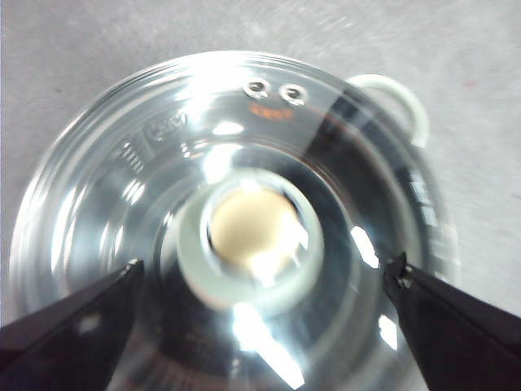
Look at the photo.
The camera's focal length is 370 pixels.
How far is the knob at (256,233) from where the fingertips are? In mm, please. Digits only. 31
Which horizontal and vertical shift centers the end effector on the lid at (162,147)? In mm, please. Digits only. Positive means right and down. [-74, -13]
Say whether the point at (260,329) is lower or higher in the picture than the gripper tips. lower
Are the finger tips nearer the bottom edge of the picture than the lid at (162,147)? yes
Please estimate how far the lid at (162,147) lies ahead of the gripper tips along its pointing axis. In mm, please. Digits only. 142
